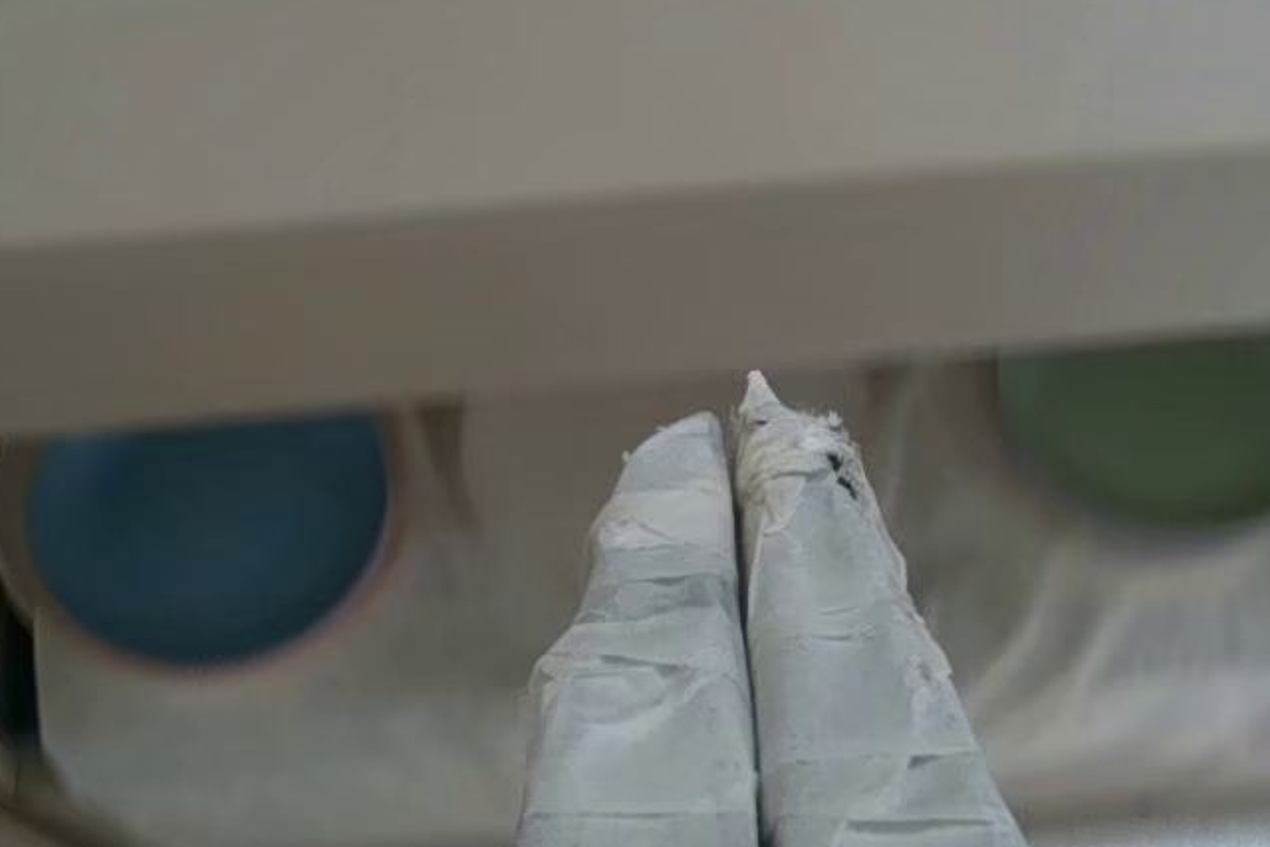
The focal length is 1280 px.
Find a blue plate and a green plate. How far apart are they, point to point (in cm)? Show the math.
Blue plate: pixel (203, 530), depth ~ 69.3 cm
Green plate: pixel (1177, 421), depth ~ 69.9 cm
Offset across the image ~ 53.4 cm
Depth offset = 69.9 - 69.3 = 0.6 cm
Distance = sqrt(offset across the image**2 + depth offset**2) = sqrt(53.4**2 + 0.6**2) = 53.4 cm
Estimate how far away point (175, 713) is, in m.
0.664
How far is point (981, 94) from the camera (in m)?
0.296
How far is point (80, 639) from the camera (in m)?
0.654
